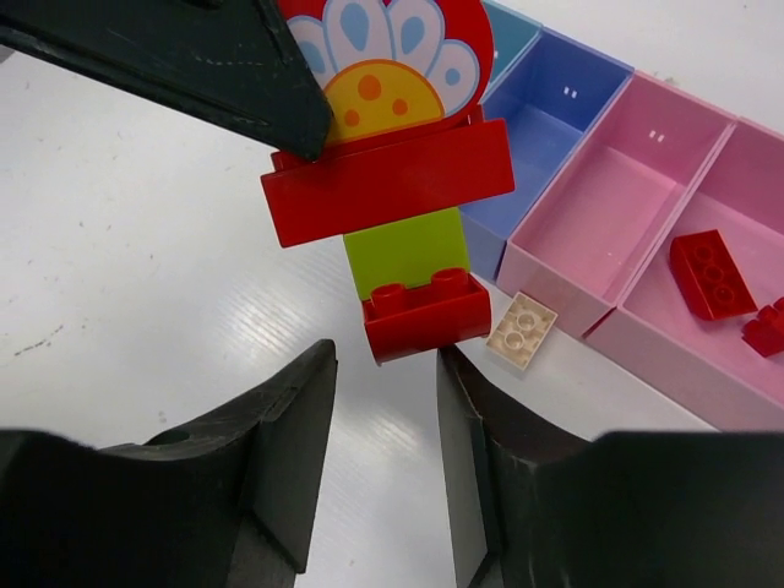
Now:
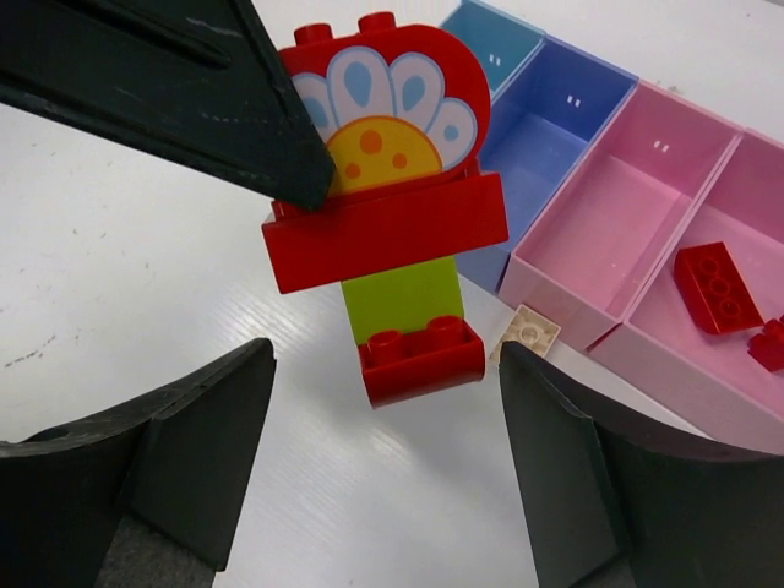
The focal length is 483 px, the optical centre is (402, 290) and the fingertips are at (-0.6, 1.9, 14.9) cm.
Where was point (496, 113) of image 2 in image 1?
[493, 104]
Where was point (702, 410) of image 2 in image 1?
[700, 397]
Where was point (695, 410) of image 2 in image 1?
[693, 397]
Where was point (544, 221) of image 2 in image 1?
[541, 209]
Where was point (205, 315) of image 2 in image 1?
[208, 305]
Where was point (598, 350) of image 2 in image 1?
[594, 337]
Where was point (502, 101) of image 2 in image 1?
[499, 93]
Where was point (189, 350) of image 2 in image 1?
[194, 341]
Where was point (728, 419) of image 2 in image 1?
[726, 405]
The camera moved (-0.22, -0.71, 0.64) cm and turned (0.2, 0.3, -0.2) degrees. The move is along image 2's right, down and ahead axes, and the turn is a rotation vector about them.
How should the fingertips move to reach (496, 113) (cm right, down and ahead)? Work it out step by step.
In image 1: (493, 104)
Lens distortion: small
Without the rotation = (493, 104) rotated by (-0.2, -0.3, 0.2) degrees = (491, 106)
Shift in y = 106 - 113 = -7 px, too small to triangulate
Depth by eye ≈ 35.0 cm
Right of the camera = (x - centre x) * depth / focal length = (496 - 402) * 35.0 / 483 = 6.8 cm
Down from the camera = (y - centre y) * depth / focal length = (113 - 290) * 35.0 / 483 = -12.8 cm
Offset = (right, down, depth) - fingertips = (6.8, -12.8, 35.0) - (-0.6, 1.9, 14.9) = (7.4, -14.7, 20.1) cm
Between the fingers? no
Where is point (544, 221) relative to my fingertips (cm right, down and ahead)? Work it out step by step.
In image 1: (541, 209)
Lens distortion: small, but the shift is too small to rely on once the turn is undone
Depth by eye ≈ 32.0 cm
Right of the camera = (x - centre x) * depth / focal length = (544 - 402) * 32.0 / 483 = 9.4 cm
Down from the camera = (y - centre y) * depth / focal length = (221 - 290) * 32.0 / 483 = -4.6 cm
Offset = (right, down, depth) - fingertips = (9.4, -4.6, 32.0) - (-0.6, 1.9, 14.9) = (10.0, -6.5, 17.1) cm
Between the fingers? no
